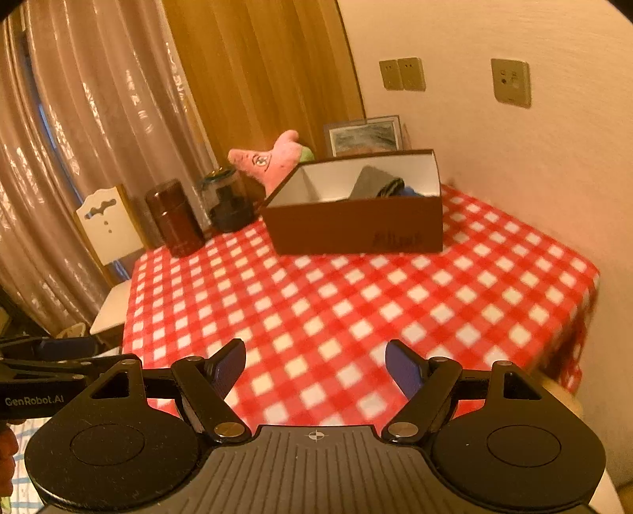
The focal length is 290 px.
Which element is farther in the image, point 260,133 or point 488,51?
point 260,133

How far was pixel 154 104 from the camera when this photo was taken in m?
1.195

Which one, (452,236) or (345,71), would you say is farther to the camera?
(345,71)

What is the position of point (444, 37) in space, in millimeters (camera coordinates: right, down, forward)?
(277, -499, 429)

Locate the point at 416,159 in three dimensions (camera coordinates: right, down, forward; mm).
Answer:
(238, -261, 616)

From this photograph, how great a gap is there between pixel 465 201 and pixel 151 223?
1.560 metres

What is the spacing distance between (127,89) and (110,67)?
18.9 centimetres

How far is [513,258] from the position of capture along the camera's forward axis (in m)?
0.432

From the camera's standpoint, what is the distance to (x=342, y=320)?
0.442 m

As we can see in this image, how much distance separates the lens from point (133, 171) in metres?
1.333

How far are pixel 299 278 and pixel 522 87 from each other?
0.561 meters

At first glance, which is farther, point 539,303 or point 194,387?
point 539,303

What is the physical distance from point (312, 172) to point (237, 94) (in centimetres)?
31.6

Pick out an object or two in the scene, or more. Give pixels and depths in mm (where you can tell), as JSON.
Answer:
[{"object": "glass jar", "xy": [228, 204]}, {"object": "pink starfish plush", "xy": [273, 160], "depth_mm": 744}, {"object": "red-checked table", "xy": [356, 301], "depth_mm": 466}, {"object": "white chair", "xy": [109, 245], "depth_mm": 1329}, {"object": "brown box", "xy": [356, 225], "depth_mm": 514}, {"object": "folded grey cloth", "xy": [374, 183]}]

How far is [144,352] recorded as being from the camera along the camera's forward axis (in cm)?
48.2

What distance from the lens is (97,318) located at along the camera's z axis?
1.238 m

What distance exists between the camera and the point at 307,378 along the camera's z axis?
37.8 centimetres

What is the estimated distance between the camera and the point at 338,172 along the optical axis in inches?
27.79
